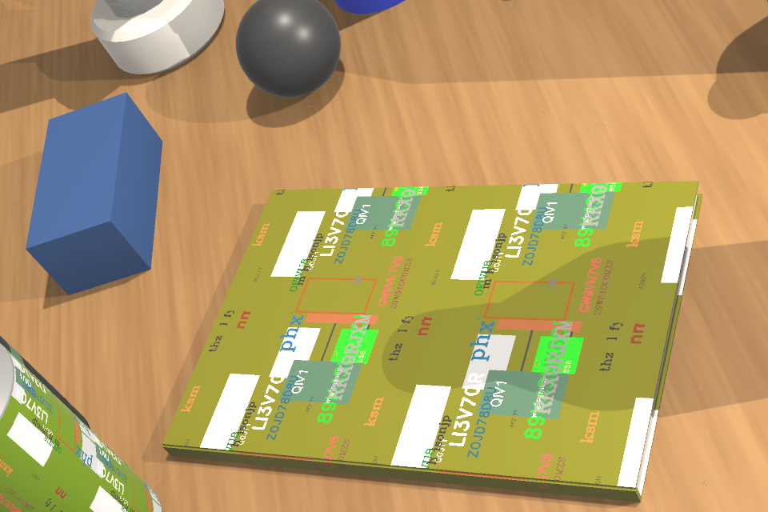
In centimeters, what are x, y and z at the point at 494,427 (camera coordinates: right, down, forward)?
(4.4, 6.9, 51.6)

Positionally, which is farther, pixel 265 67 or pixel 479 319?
pixel 265 67

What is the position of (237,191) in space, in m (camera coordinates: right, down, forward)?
(-0.078, -0.034, 0.682)

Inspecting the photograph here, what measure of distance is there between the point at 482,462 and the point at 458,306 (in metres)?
0.080

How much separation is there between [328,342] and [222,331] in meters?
0.059

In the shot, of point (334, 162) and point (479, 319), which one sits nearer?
point (479, 319)

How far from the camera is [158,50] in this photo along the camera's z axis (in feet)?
2.495

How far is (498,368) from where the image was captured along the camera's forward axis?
1.751ft

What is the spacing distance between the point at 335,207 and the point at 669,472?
8.75 inches

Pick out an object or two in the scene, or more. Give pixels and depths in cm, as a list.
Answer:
- ball (288, 46): 66.9 cm
- block (96, 195): 65.8 cm

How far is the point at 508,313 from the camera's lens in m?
0.550

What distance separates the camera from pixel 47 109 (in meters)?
0.800

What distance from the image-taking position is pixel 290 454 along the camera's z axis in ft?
1.795

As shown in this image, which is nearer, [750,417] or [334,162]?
[750,417]

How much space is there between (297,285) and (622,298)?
0.521 feet

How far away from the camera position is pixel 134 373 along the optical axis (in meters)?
0.627

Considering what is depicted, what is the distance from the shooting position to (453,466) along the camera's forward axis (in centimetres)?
51.2

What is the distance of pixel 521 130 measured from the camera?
63.0cm
